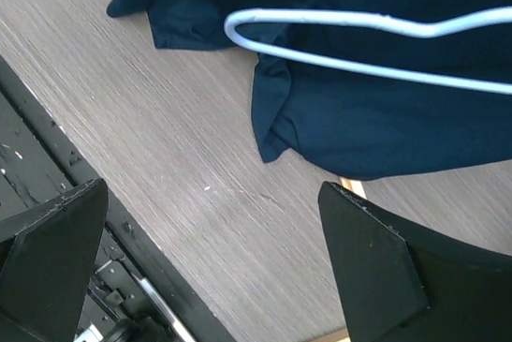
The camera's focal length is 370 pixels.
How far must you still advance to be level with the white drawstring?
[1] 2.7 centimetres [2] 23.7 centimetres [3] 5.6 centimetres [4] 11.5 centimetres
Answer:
4
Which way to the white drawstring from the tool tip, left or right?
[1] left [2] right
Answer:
2
